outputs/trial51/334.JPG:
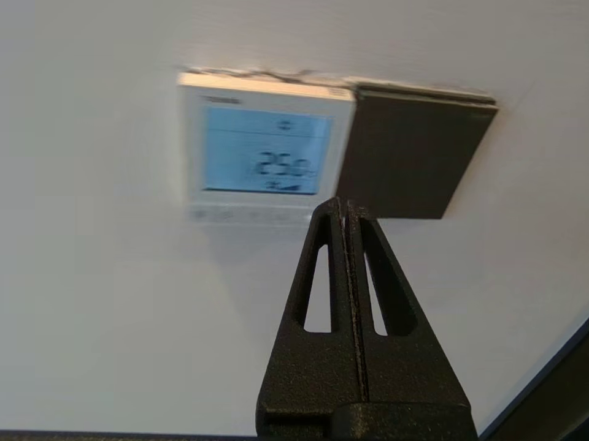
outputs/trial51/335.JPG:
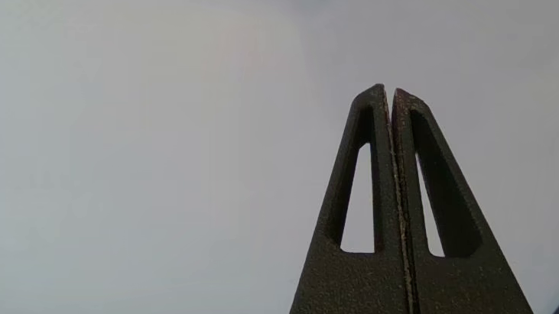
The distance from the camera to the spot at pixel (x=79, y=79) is 334 mm.
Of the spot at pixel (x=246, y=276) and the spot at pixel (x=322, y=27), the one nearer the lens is the spot at pixel (x=322, y=27).
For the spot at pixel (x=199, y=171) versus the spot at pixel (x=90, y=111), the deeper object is the spot at pixel (x=199, y=171).
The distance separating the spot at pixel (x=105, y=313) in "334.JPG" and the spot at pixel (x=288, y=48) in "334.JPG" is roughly 206 mm.
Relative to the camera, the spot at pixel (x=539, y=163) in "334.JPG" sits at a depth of 239 mm.
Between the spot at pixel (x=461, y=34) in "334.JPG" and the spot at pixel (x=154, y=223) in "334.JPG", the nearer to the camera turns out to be the spot at pixel (x=461, y=34) in "334.JPG".
